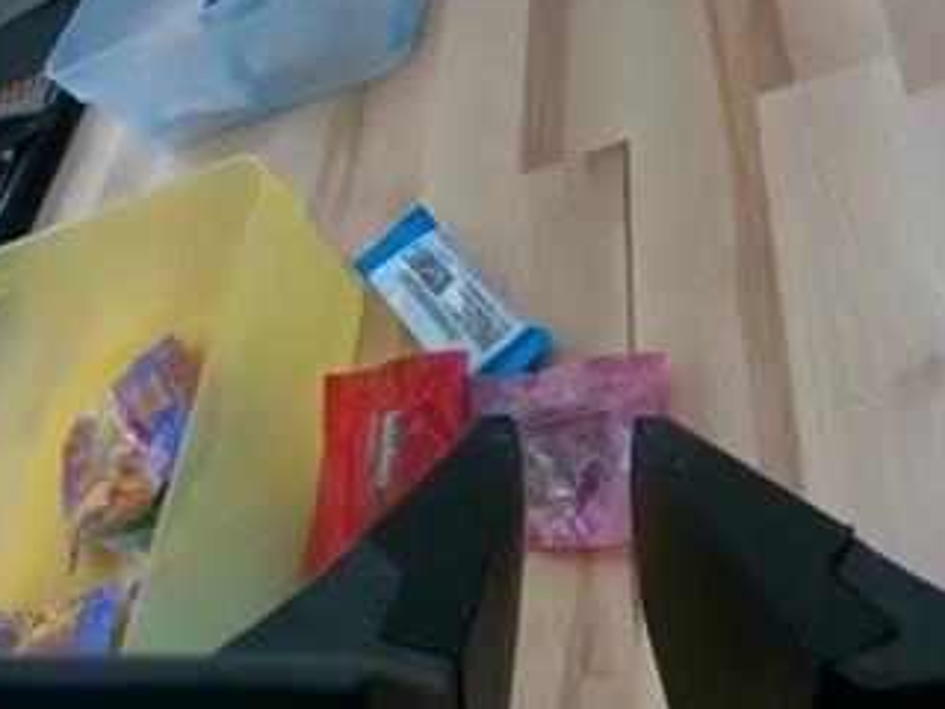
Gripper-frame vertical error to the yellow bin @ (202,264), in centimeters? down 6
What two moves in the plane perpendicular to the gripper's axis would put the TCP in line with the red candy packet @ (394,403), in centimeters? left 4, down 8
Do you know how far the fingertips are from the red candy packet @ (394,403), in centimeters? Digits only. 19
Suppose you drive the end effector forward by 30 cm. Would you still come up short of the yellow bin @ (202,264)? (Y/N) N
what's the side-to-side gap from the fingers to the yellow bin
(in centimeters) left 12
